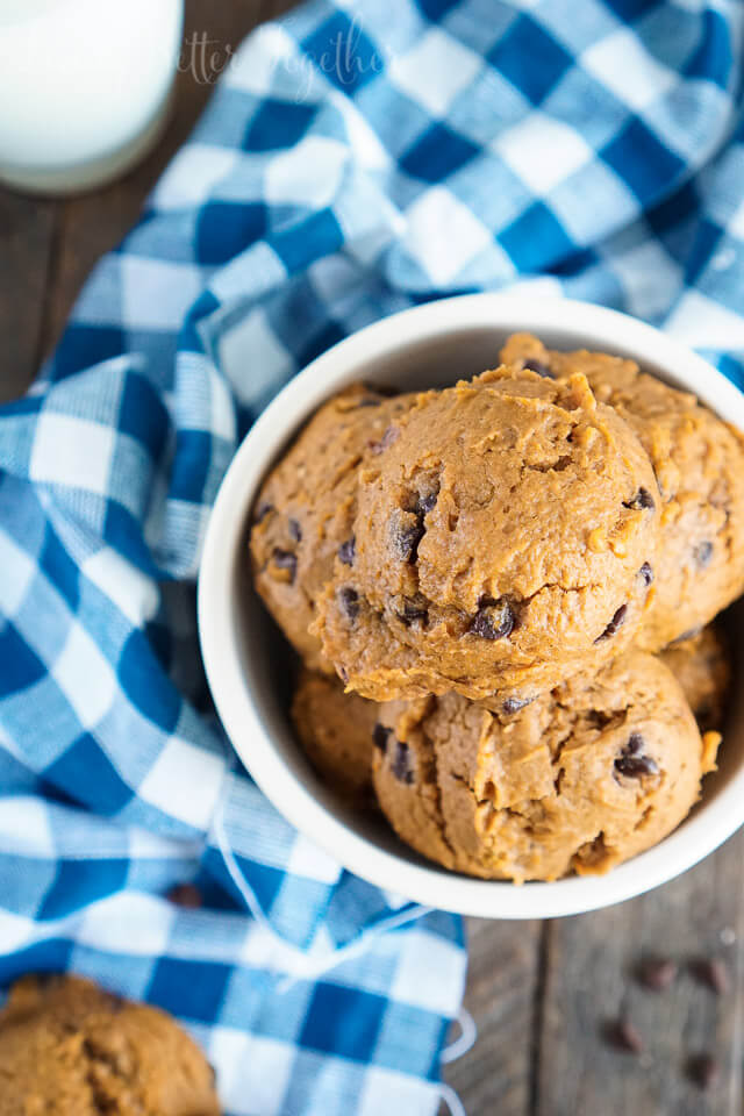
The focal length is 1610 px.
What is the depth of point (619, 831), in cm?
29.4
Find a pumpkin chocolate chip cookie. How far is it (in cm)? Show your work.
Location: (494, 543)
Edges: (350, 687), (620, 417)
Size in the image = sqrt((620 - 350)^2 + (687 - 417)^2) = 382 px
Real size: about 6.3 cm
Depth = focal length * real size / size in the image = 1610 * 6.3 / 382 = 26.6 cm
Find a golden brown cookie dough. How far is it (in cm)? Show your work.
Location: (544, 774)
Edges: (379, 800), (716, 746)
Size in the image = sqrt((716 - 379)^2 + (800 - 746)^2) = 341 px
Real size: about 6.2 cm
Depth = focal length * real size / size in the image = 1610 * 6.2 / 341 = 29.3 cm
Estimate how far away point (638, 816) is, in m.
0.293
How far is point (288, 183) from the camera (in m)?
0.372
